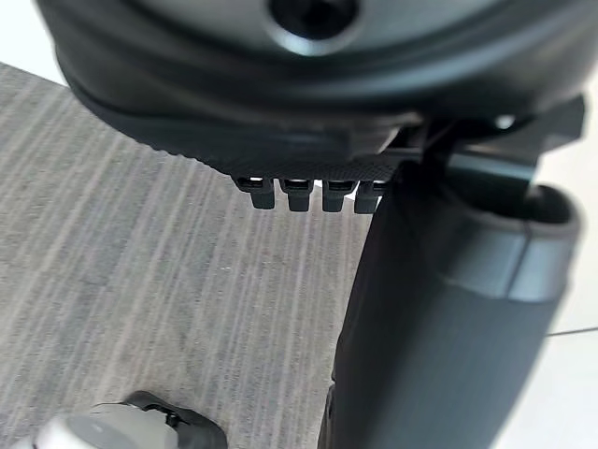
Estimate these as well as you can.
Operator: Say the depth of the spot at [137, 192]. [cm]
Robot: ~62.0 centimetres.
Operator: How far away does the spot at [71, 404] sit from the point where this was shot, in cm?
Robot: ~47.2 centimetres.
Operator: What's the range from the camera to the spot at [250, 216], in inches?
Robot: ~27.9 inches.
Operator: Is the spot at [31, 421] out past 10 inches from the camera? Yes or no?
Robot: Yes.
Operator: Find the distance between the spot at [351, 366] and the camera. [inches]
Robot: ~2.7 inches.
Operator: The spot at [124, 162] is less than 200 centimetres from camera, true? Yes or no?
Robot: Yes.
